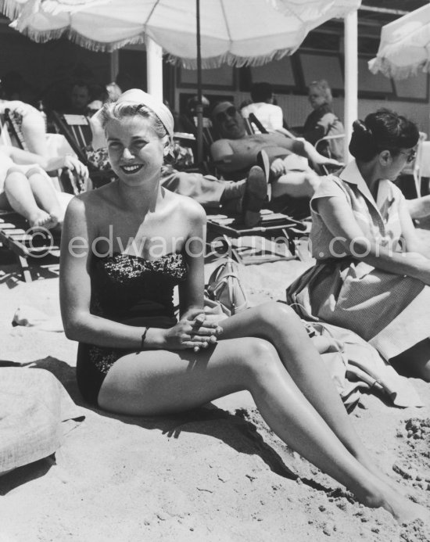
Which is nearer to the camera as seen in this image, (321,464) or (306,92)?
(321,464)

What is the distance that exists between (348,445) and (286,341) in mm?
422

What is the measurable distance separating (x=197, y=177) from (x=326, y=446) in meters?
4.35

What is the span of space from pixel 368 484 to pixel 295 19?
223 inches

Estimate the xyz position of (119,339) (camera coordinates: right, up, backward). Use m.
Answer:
(-0.36, -0.25, -2.56)

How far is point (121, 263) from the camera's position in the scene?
106 inches

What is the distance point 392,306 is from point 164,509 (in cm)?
181

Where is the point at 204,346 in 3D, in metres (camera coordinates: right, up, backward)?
(-0.04, -0.27, -2.49)

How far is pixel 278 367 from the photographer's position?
2426mm

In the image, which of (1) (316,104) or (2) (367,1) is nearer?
(1) (316,104)

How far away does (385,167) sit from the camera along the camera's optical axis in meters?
3.65

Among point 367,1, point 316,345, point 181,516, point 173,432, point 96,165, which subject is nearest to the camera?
point 181,516

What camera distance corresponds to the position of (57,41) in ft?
39.7

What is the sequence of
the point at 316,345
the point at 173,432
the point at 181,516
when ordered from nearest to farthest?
the point at 181,516
the point at 173,432
the point at 316,345

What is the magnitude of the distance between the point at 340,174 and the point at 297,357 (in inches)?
59.9

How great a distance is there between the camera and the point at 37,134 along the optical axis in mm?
6145

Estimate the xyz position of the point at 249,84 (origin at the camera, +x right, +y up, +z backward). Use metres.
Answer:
(0.64, 3.43, -12.69)

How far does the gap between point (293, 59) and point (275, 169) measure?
710cm

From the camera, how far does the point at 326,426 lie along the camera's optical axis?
2.37 metres

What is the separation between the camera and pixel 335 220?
139 inches

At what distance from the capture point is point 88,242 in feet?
8.58

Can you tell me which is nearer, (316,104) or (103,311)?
(103,311)

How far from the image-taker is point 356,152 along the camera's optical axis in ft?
12.1
